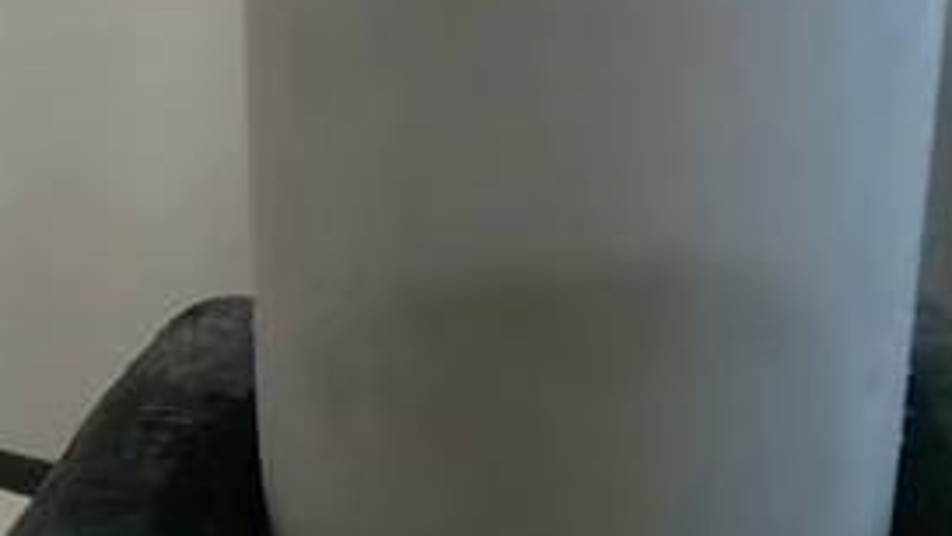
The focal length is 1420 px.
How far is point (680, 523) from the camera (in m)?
0.06
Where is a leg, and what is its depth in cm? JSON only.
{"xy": [593, 218], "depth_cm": 5.8}
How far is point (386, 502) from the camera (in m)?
0.06
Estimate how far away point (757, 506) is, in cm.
6.0
